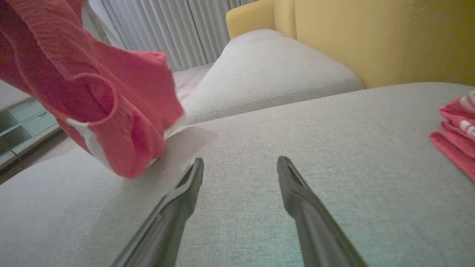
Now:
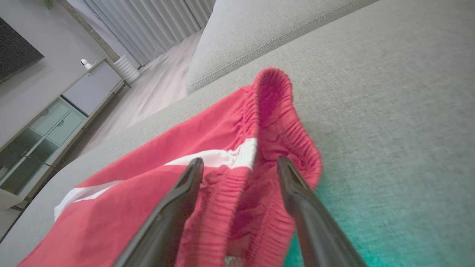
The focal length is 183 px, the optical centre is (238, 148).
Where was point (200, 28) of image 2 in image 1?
[207, 62]
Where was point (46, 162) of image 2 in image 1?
[13, 150]
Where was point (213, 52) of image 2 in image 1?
[211, 95]
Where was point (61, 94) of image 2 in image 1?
hidden
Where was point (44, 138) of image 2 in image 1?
[20, 125]
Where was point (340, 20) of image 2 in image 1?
[311, 102]
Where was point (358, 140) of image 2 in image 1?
hidden
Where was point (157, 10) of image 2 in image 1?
[172, 37]
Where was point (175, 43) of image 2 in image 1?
[181, 69]
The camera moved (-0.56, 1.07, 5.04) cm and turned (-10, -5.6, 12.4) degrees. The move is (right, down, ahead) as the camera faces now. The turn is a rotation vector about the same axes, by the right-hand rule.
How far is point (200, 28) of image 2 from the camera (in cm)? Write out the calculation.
In image 1: (207, 62)
Lens distortion: small
Corrected for the turn = (207, 62) rotated by (10, 5.6, -12.4) degrees = (200, 29)
Disparity in y = 29 - 28 = 1 px, too small to triangulate
Depth ≈ 306.6 cm
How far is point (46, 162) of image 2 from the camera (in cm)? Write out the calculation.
In image 1: (13, 150)
Lens distortion: too large to triangulate
Depth ≈ 155.2 cm
